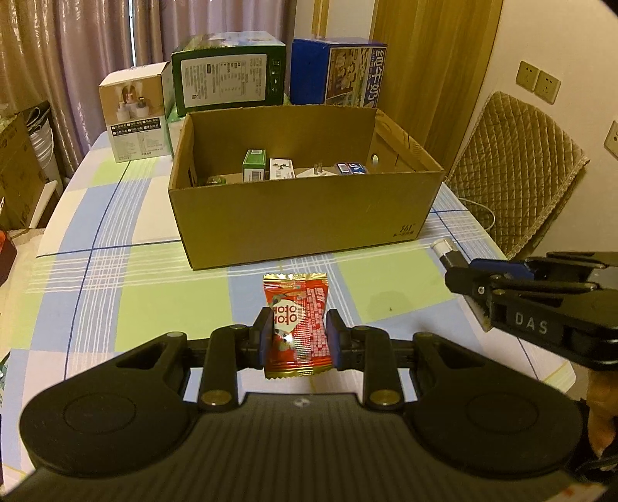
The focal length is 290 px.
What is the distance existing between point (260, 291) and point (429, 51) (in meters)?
0.849

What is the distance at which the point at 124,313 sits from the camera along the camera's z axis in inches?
11.85

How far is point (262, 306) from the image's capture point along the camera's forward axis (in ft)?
1.094

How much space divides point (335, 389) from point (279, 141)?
395 millimetres

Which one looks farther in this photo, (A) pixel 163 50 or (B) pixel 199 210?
(A) pixel 163 50

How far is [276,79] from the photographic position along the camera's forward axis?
1.503 ft

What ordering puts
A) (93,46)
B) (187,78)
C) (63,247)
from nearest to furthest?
(63,247) → (187,78) → (93,46)

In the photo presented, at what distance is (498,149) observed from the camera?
29.75 inches

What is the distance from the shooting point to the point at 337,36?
78.7 centimetres

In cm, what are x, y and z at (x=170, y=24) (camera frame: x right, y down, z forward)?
(-63.2, -106.9, 97.4)

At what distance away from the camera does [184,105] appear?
1.466 feet

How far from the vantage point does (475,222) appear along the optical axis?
0.480 m

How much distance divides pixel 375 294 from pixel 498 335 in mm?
191

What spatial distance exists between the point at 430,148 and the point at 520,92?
42.9 cm

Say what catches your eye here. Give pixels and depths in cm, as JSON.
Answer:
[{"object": "open cardboard box", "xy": [301, 216], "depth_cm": 33.1}, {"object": "red candy packet", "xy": [298, 323], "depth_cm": 15.1}, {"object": "quilted chair", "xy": [514, 182], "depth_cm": 71.5}, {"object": "white carton", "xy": [135, 112], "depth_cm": 44.8}, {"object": "green carton", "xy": [228, 77], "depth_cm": 43.3}, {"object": "blue milk carton", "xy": [340, 73], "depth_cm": 51.8}]

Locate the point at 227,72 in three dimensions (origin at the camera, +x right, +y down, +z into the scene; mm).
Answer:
(-129, -301, 425)

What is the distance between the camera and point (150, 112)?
1.509 ft

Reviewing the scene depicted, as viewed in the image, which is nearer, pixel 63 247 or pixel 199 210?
pixel 199 210
